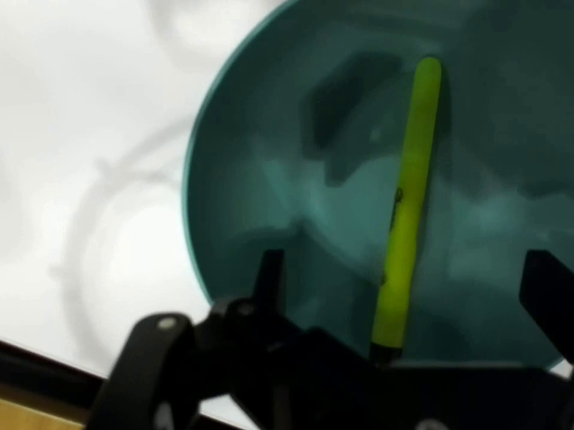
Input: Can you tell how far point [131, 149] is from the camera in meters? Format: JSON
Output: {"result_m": 0.209}
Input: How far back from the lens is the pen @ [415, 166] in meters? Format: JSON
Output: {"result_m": 0.187}
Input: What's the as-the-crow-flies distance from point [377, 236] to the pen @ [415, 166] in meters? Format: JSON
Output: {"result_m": 0.046}
